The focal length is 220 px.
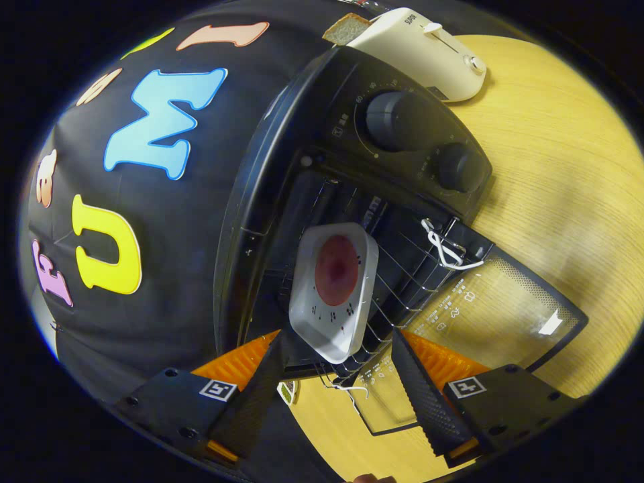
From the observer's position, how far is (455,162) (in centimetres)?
10.7

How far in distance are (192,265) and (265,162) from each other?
554 mm

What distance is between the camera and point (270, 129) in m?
0.09

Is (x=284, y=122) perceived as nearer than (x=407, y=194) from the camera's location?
Yes

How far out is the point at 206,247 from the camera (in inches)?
20.41

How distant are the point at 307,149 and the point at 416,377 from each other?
13.6 centimetres

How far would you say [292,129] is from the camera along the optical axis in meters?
0.08

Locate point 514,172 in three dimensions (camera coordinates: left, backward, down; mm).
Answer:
(-188, -136, -82)

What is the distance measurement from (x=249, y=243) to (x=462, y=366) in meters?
0.13

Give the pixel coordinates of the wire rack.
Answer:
[400,282]

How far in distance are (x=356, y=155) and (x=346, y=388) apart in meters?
0.26

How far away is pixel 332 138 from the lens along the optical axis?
8.8 centimetres

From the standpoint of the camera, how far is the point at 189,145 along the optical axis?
16.47 inches

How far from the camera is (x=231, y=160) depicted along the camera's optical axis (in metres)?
0.48

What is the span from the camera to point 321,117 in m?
0.08

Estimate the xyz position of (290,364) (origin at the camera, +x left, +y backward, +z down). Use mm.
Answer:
(42, -216, 167)

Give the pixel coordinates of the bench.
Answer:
(578, 201)

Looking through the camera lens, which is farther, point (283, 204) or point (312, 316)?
point (312, 316)

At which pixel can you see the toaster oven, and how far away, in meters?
[283, 201], 0.097 meters
